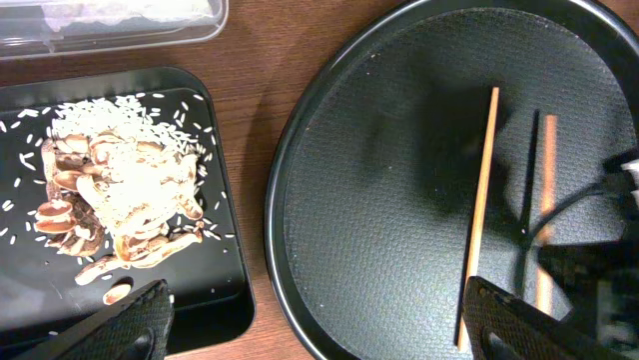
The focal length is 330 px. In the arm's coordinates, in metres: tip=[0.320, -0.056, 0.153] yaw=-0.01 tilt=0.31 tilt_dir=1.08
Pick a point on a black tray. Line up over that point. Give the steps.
Black tray: pixel (45, 303)
Where the gripper would land: (288, 187)
Offset right in the picture: about -0.181 m
Offset up in the picture: about -0.084 m
Picture right, in the arm's axes = (cos(yaw), sin(yaw)) = (cos(-0.01), sin(-0.01)) = (1.000, -0.010)
Picture up, in the arm's axes = (-sin(yaw), cos(yaw)) = (0.010, 1.000)
Move = offset right * picture right + offset up * picture up = -0.181 * (1.000, -0.010) + (-0.084) * (0.010, 1.000) = (-0.182, -0.082) m
Target = tip + move = (0.320, -0.056) + (-0.182, -0.082) = (0.138, -0.138) m
Distance to move = sqrt((-0.182)^2 + (-0.082)^2) = 0.200 m
Lined up to begin with (within 0.02 m)? 0.200 >= 0.02, so no
